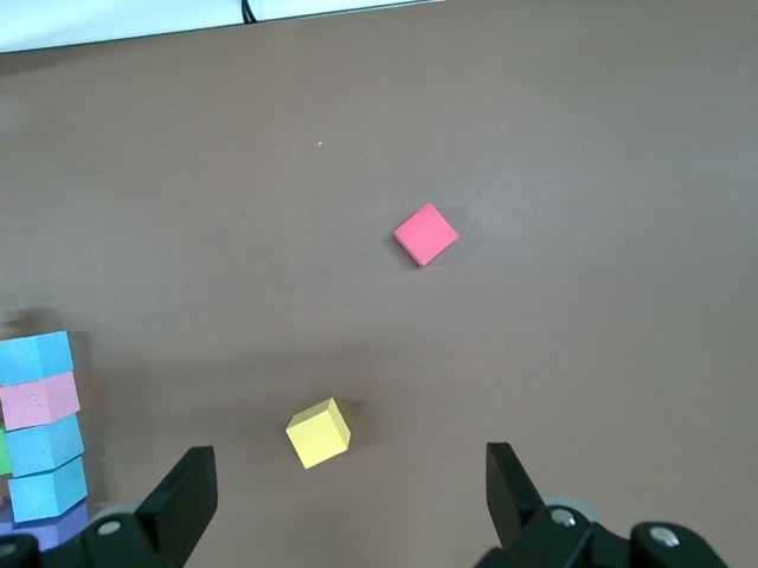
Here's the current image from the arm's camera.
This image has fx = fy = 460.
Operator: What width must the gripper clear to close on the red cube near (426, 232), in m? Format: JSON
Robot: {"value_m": 0.064}
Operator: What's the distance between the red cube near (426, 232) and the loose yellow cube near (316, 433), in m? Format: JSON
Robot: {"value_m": 0.299}
